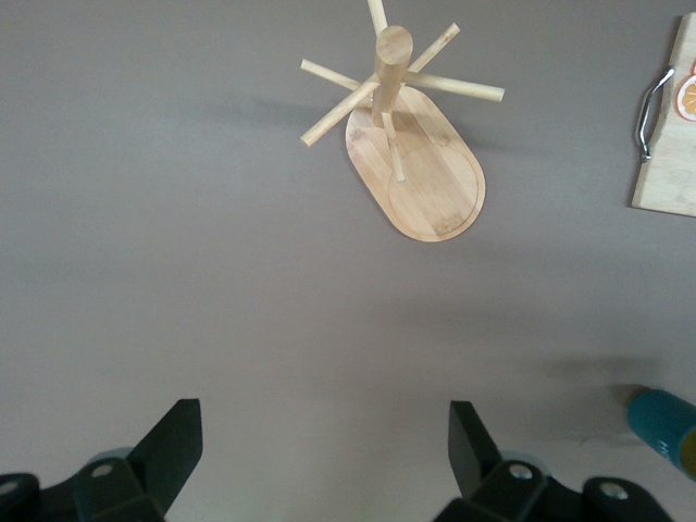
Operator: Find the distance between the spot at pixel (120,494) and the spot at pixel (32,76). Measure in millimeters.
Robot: 667 mm
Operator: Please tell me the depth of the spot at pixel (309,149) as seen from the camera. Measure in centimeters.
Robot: 56.5 cm
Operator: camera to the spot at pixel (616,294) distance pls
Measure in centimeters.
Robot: 58.8 cm
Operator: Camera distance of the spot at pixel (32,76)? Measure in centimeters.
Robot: 55.7 cm
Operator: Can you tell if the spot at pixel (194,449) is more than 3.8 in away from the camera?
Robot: Yes
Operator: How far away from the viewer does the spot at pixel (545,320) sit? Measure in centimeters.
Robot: 59.7 cm
